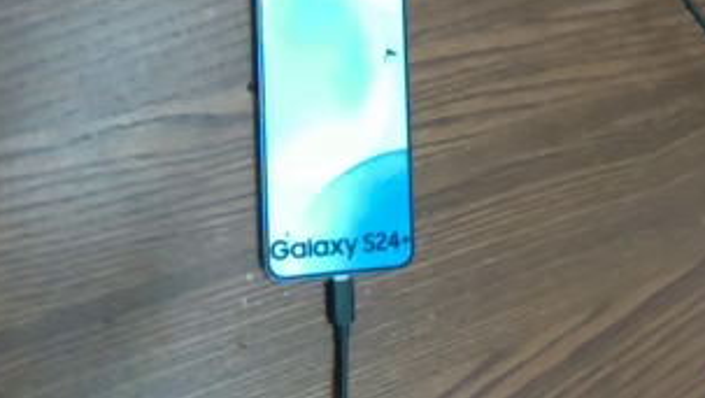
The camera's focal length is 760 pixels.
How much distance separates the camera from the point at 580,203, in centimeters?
about 42.3 cm

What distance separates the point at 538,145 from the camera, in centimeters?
about 40.9 cm

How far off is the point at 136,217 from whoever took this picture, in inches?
about 12.6 in

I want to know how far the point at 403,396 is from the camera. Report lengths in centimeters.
about 38.1 cm

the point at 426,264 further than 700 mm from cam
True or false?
false

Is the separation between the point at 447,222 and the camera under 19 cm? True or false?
false

